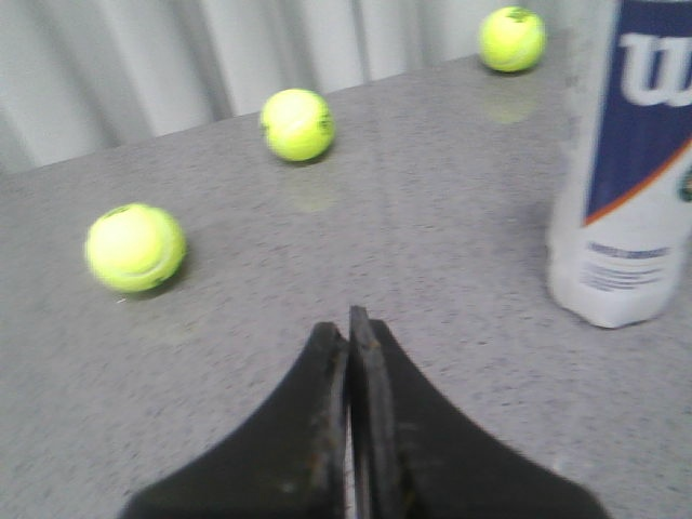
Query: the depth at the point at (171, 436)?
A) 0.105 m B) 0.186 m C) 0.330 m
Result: C
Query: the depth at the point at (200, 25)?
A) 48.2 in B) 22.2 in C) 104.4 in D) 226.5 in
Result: B
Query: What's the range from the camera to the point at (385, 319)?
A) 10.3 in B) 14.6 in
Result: B
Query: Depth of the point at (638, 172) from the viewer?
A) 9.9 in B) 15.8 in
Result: A
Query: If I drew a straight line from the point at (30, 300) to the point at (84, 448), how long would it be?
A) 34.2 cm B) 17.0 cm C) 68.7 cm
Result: B
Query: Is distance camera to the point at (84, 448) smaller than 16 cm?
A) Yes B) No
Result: B
